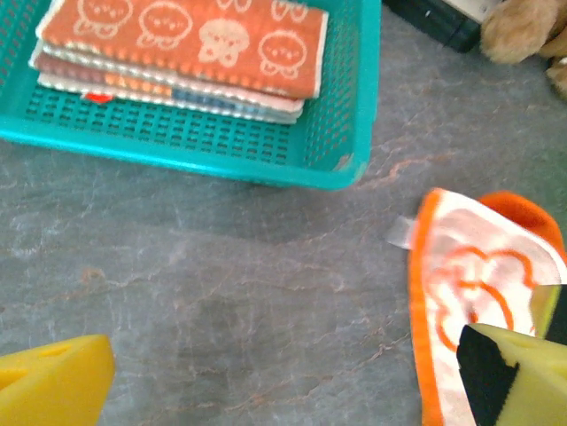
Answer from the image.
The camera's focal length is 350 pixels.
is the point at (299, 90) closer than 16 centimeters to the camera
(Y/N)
N

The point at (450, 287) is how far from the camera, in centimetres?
32.2

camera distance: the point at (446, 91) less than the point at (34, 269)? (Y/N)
N

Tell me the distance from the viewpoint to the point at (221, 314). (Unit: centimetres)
31.1

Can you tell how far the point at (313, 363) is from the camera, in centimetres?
31.3

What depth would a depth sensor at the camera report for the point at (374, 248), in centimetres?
35.2

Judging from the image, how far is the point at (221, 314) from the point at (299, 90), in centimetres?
22.0

